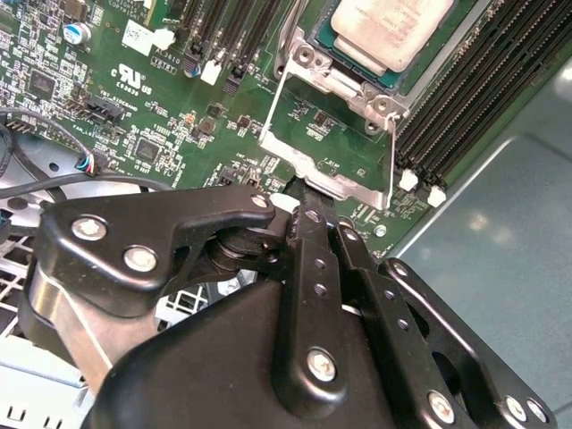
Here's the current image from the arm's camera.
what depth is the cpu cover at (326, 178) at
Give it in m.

0.155 meters

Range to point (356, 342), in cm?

8.1 centimeters

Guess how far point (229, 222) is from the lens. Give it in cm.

10.1 centimeters

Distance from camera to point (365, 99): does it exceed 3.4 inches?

yes

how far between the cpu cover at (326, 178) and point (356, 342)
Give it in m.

0.087 meters

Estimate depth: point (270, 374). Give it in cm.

6.3 centimeters

